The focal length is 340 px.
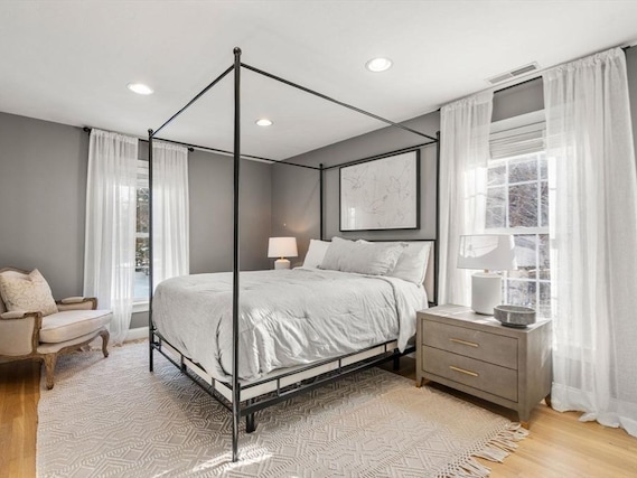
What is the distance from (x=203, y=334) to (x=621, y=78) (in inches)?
120

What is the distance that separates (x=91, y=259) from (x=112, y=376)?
142 centimetres

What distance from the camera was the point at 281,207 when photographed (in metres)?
5.05

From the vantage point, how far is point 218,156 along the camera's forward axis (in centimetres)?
466

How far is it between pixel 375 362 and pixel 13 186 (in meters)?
3.78

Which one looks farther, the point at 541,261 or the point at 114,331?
the point at 114,331

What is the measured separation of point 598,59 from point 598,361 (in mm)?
1951

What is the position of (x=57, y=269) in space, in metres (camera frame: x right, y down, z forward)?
(-2.76, 0.32, 3.43)

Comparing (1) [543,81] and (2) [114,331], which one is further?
(2) [114,331]

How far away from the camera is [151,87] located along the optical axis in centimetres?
265

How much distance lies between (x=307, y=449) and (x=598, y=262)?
7.08 feet

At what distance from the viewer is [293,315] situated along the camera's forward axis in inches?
80.9

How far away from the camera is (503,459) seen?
1817 millimetres

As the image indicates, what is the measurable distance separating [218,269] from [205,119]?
2115 mm

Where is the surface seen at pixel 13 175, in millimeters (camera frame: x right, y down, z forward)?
(-3002, -628, 3183)

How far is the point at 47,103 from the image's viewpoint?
2918 millimetres

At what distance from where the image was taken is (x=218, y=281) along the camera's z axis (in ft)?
8.83

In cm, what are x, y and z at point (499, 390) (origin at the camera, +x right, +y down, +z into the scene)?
(117, 98, 222)

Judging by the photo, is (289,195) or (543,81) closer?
(543,81)

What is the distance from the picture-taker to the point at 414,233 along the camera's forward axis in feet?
11.2

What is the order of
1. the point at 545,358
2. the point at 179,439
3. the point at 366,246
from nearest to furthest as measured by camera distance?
1. the point at 179,439
2. the point at 545,358
3. the point at 366,246

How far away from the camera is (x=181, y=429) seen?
2024 millimetres

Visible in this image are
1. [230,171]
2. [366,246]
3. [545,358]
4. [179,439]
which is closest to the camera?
[179,439]
